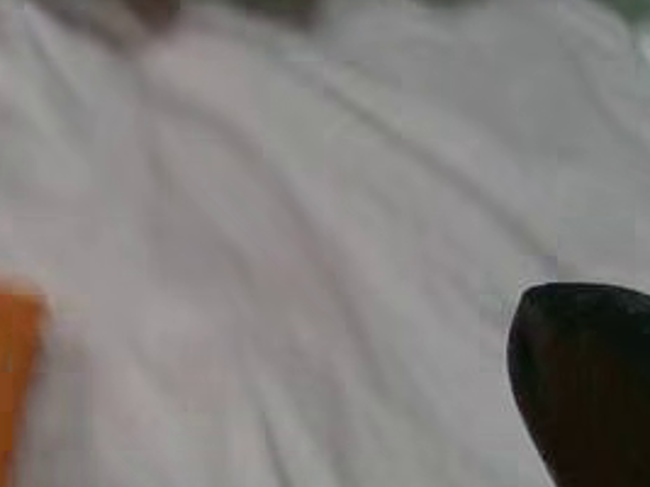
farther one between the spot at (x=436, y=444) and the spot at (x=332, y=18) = The spot at (x=332, y=18)
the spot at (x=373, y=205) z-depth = 64cm
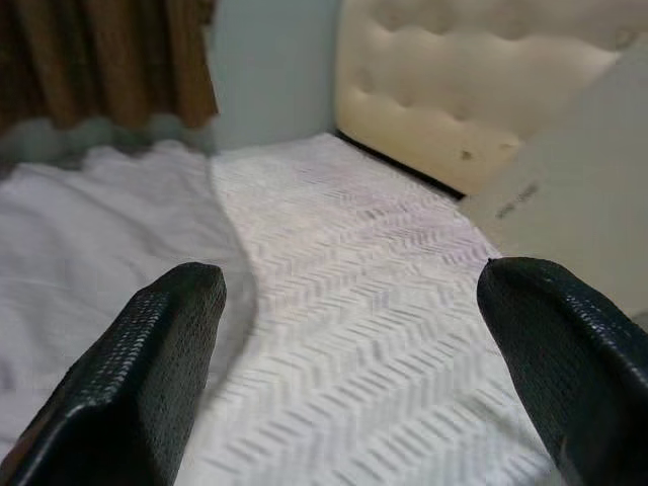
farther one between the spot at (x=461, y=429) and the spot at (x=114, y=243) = The spot at (x=114, y=243)
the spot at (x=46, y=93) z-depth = 80cm
